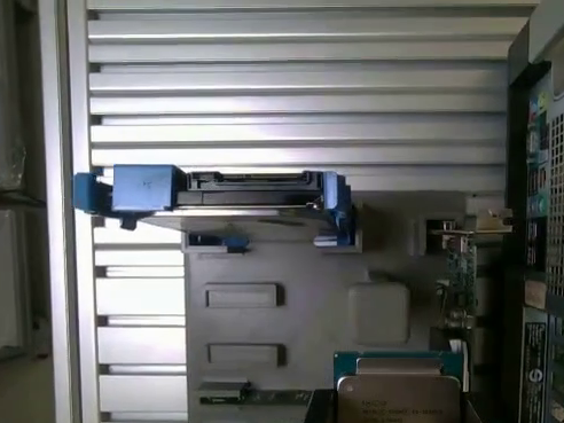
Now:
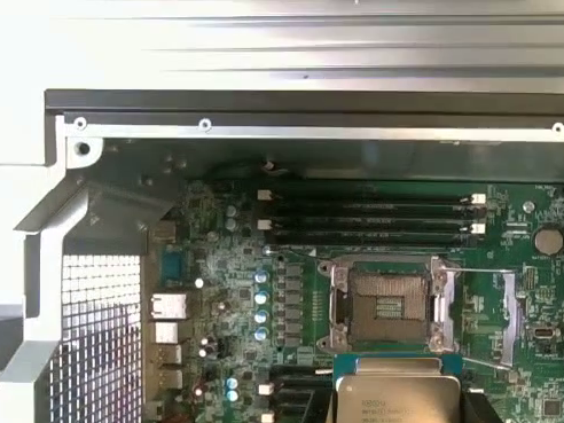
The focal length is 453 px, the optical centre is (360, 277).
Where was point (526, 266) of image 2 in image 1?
out of view
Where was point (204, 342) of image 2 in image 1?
out of view
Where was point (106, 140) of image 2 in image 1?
out of view
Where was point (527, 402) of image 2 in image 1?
out of view
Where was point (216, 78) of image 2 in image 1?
out of view
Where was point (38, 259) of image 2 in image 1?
out of view
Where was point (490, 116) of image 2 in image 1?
out of view
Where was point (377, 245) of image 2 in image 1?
out of view
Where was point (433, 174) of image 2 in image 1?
out of view
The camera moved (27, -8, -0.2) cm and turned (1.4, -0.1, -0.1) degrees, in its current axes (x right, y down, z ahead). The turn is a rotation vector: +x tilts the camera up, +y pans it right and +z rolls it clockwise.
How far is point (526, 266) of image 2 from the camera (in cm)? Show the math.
In image 1: out of view, so can't triangulate
Estimated depth: about 33.2 cm
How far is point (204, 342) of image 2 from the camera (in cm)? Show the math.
In image 1: out of view, so can't triangulate
Estimated depth: about 32.3 cm
